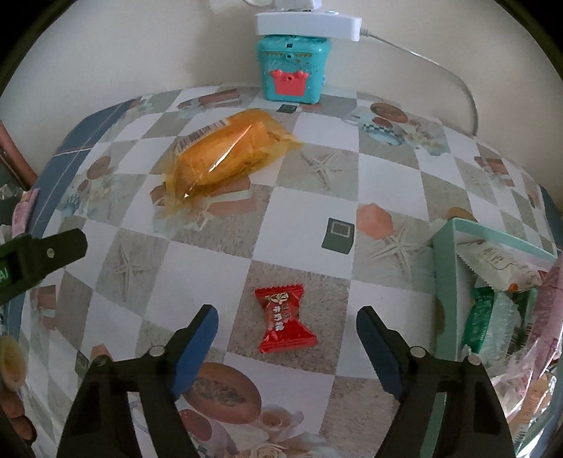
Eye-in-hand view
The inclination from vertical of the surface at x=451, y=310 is 9 degrees.
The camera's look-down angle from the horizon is 61 degrees.
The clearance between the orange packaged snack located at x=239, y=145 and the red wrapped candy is 0.08 meters.
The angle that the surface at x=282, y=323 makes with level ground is 4 degrees.
